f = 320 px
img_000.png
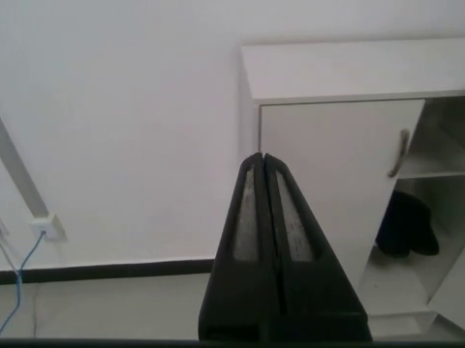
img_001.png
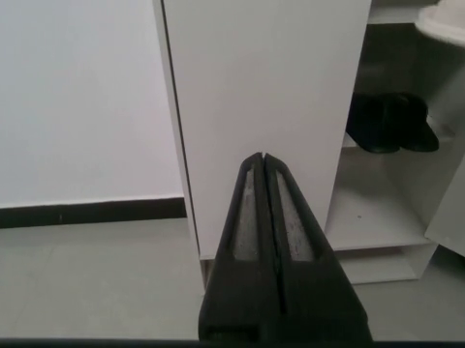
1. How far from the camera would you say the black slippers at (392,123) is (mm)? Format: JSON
{"result_mm": 662}
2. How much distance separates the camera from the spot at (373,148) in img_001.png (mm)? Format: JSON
{"result_mm": 598}
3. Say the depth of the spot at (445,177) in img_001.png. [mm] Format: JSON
{"result_mm": 667}
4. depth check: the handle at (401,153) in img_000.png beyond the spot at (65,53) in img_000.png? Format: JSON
{"result": false}
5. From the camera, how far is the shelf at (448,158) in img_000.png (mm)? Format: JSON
{"result_mm": 751}
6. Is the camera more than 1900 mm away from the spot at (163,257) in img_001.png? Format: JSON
{"result": false}
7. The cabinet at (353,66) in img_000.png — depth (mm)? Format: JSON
{"result_mm": 595}
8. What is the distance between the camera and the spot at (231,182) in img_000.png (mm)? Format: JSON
{"result_mm": 940}
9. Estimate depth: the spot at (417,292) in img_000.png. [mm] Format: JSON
{"result_mm": 986}
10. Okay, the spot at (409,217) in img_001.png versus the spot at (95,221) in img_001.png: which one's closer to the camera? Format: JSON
{"result": "spot at (409,217) in img_001.png"}
